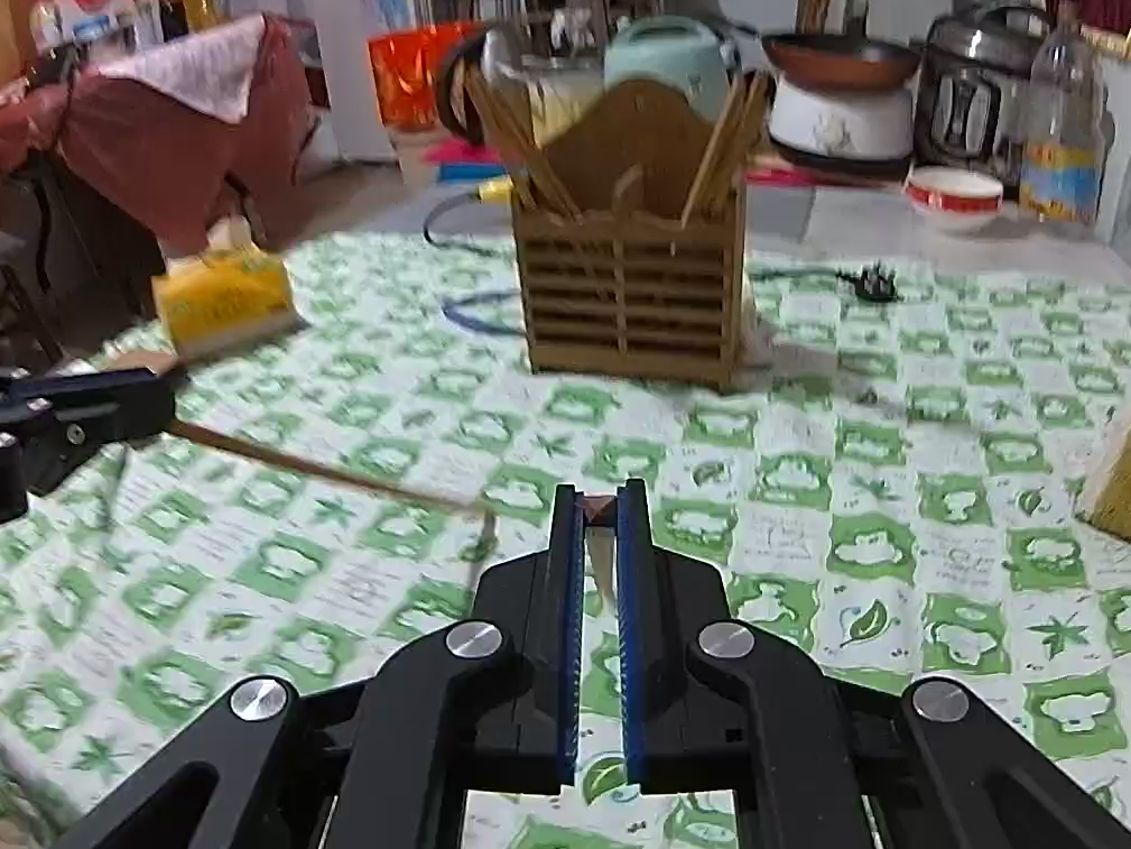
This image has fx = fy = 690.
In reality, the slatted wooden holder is 149 mm wide.
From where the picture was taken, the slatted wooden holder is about 444 mm away.
